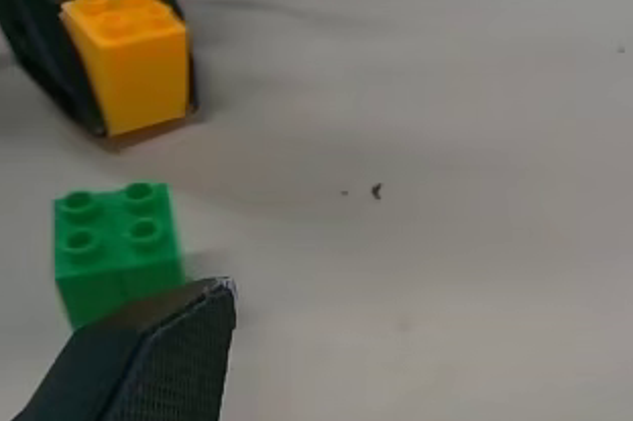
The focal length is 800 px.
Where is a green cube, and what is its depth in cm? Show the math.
Pixel: (117, 241)
Endpoints: (56, 263), (176, 239)
Size in the image = √((176 − 56)² + (263 − 239)²) = 122 px
Actual size ≈ 3.0 cm
Distance = focal length × actual size / size in the image = 800 × 3.0 / 122 = 19.7 cm
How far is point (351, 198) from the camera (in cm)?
27.7
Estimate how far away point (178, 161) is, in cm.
28.4
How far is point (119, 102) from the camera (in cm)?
28.1
